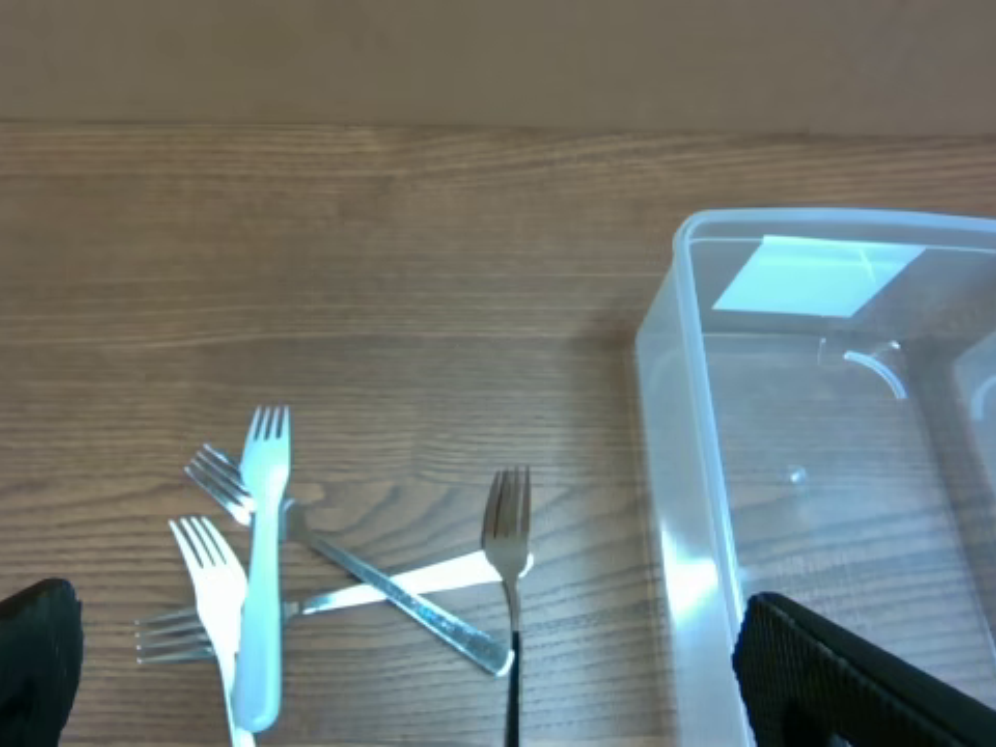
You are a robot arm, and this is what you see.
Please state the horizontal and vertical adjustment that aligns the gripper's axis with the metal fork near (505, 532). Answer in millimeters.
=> The sideways and vertical offset from the gripper's axis to the metal fork near (505, 532) is 48 mm right and 156 mm down.
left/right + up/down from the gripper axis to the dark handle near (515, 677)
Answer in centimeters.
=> The gripper should go 4.9 cm right and 20.0 cm down.
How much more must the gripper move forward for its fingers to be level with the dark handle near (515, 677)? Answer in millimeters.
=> Around 155 mm to go.
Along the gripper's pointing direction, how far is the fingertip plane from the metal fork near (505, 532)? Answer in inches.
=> About 8.2 in, forward only.
